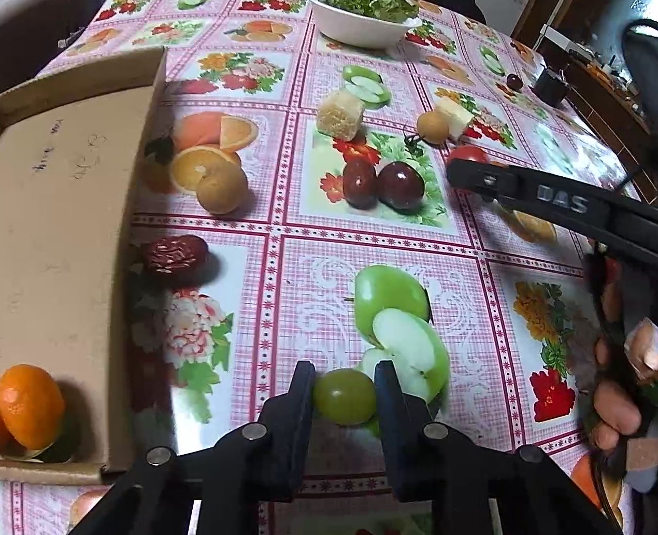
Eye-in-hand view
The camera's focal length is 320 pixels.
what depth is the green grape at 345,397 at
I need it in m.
0.11

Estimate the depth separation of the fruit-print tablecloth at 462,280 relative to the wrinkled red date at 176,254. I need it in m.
0.04

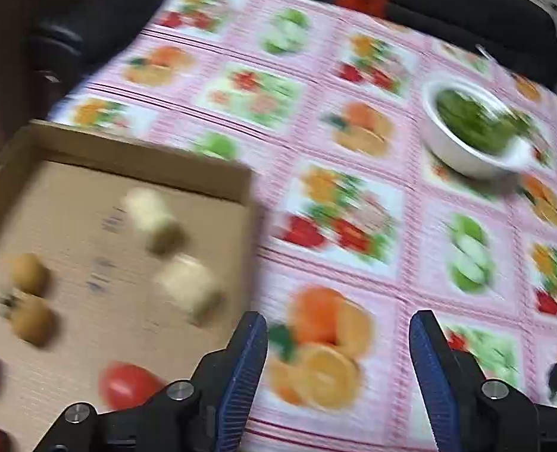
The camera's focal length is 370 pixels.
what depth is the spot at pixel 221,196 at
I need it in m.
0.29

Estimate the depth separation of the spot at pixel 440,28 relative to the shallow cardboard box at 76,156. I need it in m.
0.88

